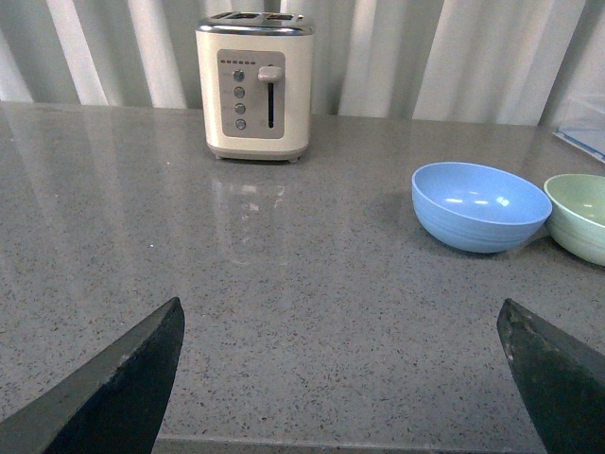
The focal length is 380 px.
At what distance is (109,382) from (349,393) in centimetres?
20.5

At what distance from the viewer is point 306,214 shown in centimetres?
43.8

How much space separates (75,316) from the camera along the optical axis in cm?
29.3

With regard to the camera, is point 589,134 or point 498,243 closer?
point 498,243

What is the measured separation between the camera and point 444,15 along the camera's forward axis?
0.680m

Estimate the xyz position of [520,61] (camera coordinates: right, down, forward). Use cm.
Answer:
(42.9, -33.5, 73.5)

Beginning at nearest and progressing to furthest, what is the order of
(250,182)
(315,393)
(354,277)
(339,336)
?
(315,393) → (339,336) → (354,277) → (250,182)

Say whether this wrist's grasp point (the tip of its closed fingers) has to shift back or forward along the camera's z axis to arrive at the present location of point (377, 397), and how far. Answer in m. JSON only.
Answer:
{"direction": "forward", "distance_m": 0.143}

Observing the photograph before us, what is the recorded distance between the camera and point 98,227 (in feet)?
1.309

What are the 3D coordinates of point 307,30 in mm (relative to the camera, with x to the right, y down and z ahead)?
(7, -250, 465)

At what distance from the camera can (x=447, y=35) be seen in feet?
2.293

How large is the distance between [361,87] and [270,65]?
33.1 cm

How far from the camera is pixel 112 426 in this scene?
69 millimetres

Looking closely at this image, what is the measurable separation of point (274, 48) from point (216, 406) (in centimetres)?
39.9

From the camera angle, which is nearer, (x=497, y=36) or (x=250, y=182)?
(x=250, y=182)

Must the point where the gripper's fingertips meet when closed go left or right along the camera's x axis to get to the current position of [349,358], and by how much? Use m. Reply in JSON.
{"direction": "right", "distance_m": 0.025}

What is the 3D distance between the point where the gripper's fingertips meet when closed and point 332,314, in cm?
21.0

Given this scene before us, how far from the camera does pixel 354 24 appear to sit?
685 mm

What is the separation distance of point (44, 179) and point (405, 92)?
0.654m

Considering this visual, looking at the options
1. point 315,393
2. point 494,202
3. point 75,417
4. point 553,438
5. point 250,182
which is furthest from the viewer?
point 250,182

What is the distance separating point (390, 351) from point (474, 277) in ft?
0.428

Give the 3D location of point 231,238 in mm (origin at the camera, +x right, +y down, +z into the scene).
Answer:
(-74, 6, 391)

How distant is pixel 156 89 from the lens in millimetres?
764

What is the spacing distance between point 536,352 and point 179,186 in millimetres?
460

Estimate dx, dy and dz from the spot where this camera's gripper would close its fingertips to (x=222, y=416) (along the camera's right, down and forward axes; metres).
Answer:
(-0.058, 0.091, 0.128)

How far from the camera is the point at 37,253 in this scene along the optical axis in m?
0.359

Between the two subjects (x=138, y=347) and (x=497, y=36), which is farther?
(x=497, y=36)
